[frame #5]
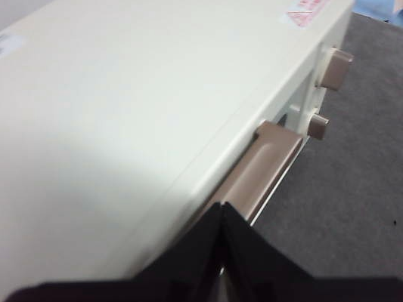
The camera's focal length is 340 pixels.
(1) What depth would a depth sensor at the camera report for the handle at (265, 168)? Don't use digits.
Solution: eighteen centimetres
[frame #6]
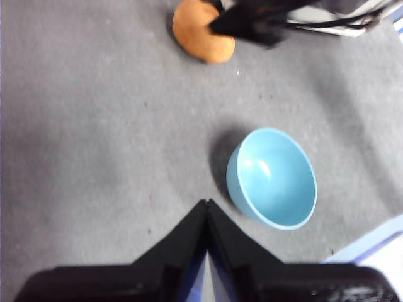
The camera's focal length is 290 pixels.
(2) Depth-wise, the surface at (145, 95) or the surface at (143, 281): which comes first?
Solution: the surface at (143, 281)
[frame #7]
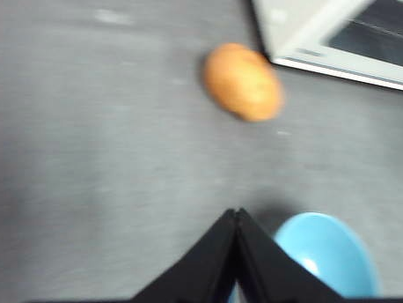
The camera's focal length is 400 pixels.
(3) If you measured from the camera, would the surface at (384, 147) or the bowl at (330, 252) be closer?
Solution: the bowl at (330, 252)
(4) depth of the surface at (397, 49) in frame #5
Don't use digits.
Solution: fifty-five centimetres
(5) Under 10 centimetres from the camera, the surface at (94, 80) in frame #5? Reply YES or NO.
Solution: NO
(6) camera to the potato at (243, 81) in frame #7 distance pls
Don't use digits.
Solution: forty-one centimetres
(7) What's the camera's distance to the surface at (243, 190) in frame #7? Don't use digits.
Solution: forty-one centimetres
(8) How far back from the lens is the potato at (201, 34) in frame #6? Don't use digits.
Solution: thirty-seven centimetres
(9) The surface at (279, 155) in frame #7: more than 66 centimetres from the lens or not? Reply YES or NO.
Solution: NO
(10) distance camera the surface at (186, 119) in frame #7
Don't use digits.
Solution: forty-one centimetres
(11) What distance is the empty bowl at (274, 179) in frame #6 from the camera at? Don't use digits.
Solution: thirty-eight centimetres
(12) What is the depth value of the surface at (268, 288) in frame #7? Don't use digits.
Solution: eight centimetres
